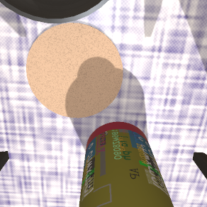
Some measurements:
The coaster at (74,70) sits 179 millimeters from the camera.
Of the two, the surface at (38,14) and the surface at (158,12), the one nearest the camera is the surface at (38,14).
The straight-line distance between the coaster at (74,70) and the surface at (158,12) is 87 millimeters.
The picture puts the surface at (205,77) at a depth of 187 millimeters.
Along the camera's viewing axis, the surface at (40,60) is 175 millimeters out.
